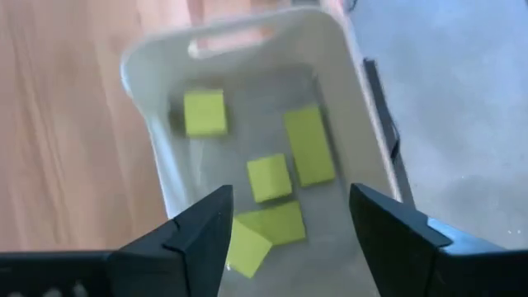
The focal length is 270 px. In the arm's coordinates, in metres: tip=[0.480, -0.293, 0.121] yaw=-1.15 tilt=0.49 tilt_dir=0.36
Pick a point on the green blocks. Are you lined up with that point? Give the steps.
Green blocks: at (268, 178)
Spot straight below the gripper: (278, 189)
Error right in the image ≈ -0.008 m
Error up in the image ≈ 0.009 m
Image right, in the arm's axes = (cos(yaw), sin(yaw)) = (cos(-1.15), sin(-1.15)) = (0.408, -0.913)
Image up, in the arm's axes = (-sin(yaw), cos(yaw)) = (0.913, 0.408)
Move = error right * image right + error up * image up = -0.008 * (0.408, -0.913) + 0.009 * (0.913, 0.408) = (0.005, 0.011) m
Goal = tip + move = (0.480, -0.293) + (0.005, 0.011) = (0.485, -0.282) m
Length of the move = sqrt(0.005^2 + 0.011^2) = 0.012 m
Lined up (within 0.02 m)? 0.012 < 0.02, so yes
